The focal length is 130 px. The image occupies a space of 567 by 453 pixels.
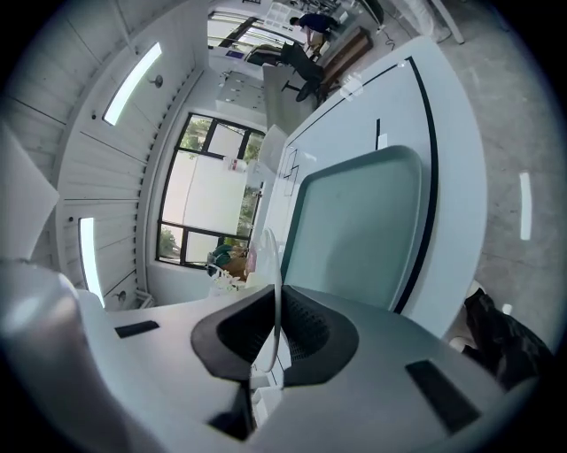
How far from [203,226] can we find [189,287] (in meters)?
1.568

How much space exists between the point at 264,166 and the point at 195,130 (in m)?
2.007

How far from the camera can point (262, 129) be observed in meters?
2.770

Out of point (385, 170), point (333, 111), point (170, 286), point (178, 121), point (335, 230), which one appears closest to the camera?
point (385, 170)

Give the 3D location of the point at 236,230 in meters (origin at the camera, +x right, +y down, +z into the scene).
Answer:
(-1.073, 0.180, 3.077)

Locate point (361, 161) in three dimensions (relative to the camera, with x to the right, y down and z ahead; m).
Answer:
(0.109, -0.085, 0.159)

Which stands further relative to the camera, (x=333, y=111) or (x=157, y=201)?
(x=157, y=201)

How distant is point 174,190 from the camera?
2.498 m

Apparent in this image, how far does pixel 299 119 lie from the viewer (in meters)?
2.040

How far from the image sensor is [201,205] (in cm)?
274.9

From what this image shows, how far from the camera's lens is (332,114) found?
0.828 ft

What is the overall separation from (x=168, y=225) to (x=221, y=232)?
1.271 meters

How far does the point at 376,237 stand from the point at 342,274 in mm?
68

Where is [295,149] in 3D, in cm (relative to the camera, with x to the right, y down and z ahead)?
(4.9, -25.9, 43.3)

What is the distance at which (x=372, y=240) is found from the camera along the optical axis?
0.136m

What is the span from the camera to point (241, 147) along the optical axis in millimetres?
2888

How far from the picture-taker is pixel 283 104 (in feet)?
6.667

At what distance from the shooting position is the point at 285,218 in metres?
0.400

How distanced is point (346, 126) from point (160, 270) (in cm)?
388.5

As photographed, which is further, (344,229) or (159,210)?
(159,210)

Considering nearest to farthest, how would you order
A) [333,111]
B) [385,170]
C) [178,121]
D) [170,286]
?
[385,170]
[333,111]
[178,121]
[170,286]

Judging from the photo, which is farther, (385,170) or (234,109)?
(234,109)

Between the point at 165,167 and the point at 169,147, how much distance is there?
44.7 cm
